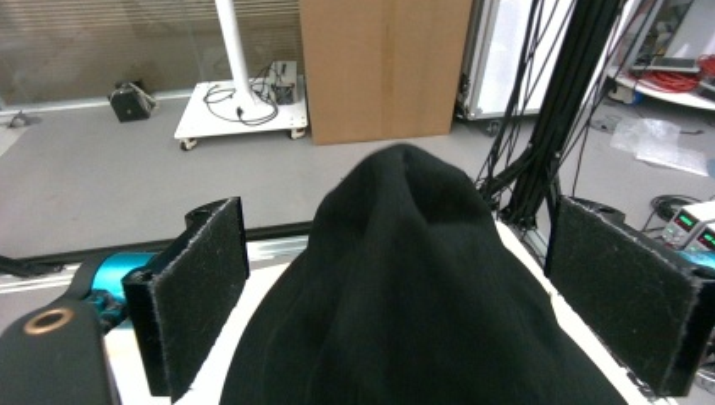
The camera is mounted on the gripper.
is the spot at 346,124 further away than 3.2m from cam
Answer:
no
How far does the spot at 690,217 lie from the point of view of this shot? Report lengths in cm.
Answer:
approx. 130.8cm
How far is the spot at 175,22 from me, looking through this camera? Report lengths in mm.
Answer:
approx. 2106mm
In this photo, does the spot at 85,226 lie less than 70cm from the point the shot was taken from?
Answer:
no
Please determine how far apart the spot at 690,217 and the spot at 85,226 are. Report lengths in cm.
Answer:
approx. 229.3cm
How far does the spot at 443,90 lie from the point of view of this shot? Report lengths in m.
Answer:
approx. 1.799m
